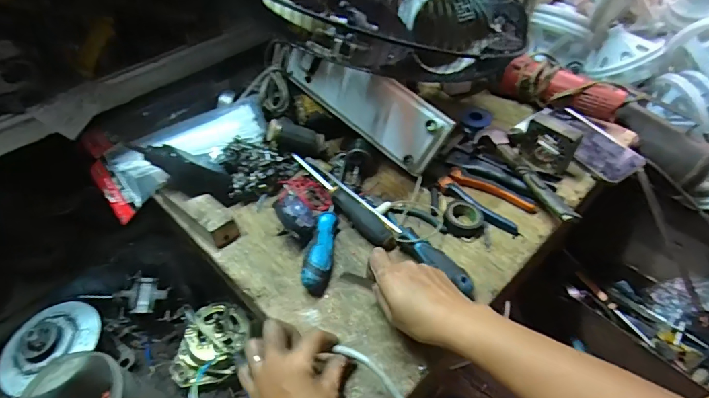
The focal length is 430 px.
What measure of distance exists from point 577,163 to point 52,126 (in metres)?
0.791

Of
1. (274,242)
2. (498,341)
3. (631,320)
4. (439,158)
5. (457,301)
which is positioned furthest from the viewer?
(631,320)

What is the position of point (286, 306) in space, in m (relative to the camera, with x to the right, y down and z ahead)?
(-0.081, 0.129, 0.521)

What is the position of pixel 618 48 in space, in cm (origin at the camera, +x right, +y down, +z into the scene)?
(53.0, -30.2, 87.3)

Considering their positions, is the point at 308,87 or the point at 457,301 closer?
the point at 457,301

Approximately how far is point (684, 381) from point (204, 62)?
0.955 meters

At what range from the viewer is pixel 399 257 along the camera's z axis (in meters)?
0.580

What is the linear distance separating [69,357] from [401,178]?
22.17 inches

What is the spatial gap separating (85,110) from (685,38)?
1.069 m

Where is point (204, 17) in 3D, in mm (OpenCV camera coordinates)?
(-260, -315, 756)

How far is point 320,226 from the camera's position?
0.571 meters

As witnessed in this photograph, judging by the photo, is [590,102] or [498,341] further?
[590,102]

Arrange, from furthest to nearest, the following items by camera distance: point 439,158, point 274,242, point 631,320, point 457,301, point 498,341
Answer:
1. point 631,320
2. point 439,158
3. point 274,242
4. point 457,301
5. point 498,341

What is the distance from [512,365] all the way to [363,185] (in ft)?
1.172

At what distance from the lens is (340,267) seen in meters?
0.560

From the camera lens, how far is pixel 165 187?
61.1 centimetres

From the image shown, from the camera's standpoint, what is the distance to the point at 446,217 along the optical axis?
0.596m

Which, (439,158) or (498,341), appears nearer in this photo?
(498,341)

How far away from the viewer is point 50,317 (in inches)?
28.18

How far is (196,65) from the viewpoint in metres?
0.774

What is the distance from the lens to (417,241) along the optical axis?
0.552m

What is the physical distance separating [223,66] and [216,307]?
1.511 feet

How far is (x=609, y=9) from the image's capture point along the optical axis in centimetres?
86.1
